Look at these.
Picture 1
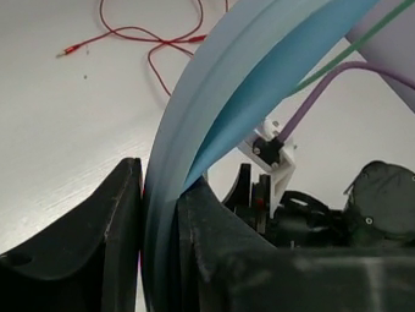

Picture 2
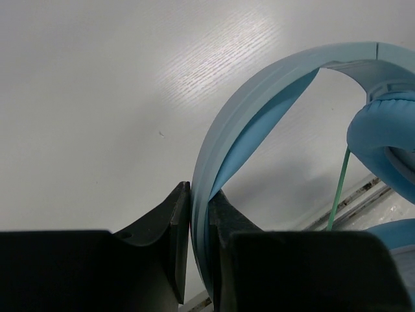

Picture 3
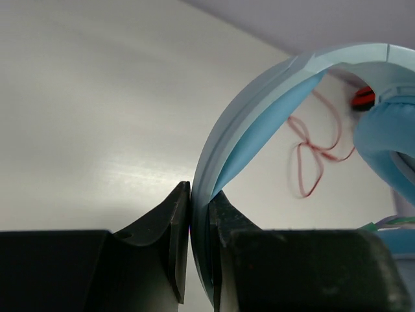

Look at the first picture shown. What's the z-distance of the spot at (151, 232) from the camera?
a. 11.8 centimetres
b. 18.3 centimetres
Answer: a.
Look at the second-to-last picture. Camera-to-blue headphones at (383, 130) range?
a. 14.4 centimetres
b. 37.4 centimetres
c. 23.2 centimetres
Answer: a.
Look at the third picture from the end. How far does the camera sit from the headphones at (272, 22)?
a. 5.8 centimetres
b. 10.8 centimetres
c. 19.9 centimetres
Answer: b.
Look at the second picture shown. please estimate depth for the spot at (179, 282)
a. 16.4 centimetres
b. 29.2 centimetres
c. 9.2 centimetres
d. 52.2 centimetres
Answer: c.
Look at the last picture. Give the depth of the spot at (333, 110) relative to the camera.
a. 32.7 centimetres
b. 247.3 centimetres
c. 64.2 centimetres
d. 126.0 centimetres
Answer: c.
